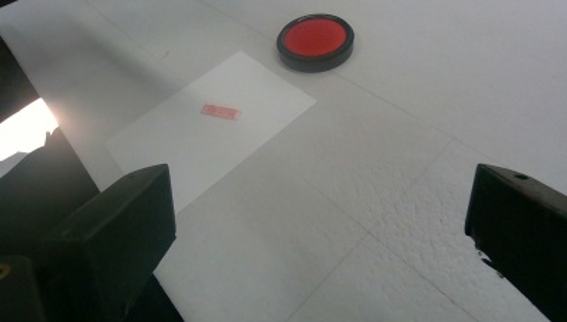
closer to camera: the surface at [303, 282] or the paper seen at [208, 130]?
The surface at [303, 282].
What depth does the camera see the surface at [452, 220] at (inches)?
7.1 in.
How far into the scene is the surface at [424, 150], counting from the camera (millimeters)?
209 mm.
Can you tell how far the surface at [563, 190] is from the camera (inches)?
7.0 in.
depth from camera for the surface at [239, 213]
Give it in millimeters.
205 mm.
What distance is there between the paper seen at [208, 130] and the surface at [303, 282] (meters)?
0.139 m.
